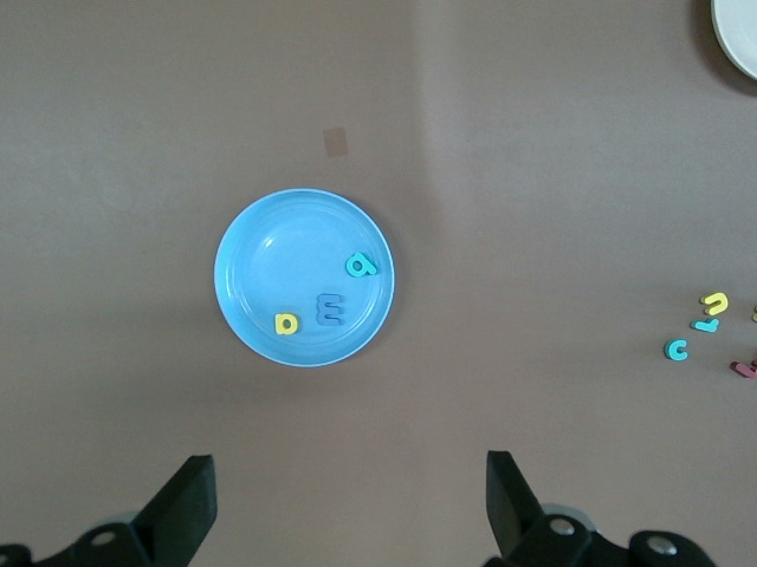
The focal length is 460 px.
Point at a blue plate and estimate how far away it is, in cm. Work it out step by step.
Position in the image: (303, 260)
Edge pixels: (240, 214), (368, 341)
Size in the image = sqrt((368 - 240)**2 + (341 - 214)**2) = 180 px
Physical size ~ 19.6 cm
Distance from the camera = focal length * physical size / size in the image = 460 * 19.6 / 180 = 50.1 cm
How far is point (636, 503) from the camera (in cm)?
56.7
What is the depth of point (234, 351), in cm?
53.9
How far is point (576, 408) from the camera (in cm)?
54.9
